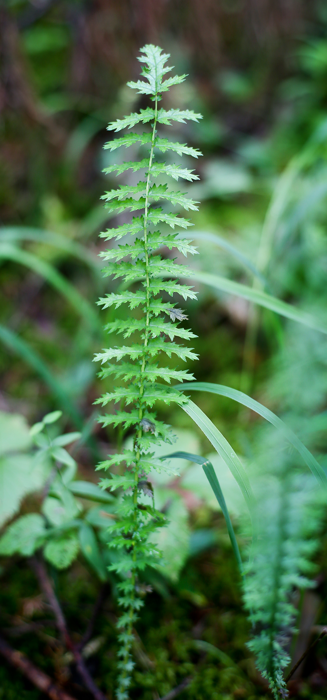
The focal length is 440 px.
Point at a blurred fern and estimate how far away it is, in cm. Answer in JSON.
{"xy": [279, 559], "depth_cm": 14.0}
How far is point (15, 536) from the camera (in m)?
0.19
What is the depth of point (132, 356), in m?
0.14
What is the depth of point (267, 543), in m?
0.14
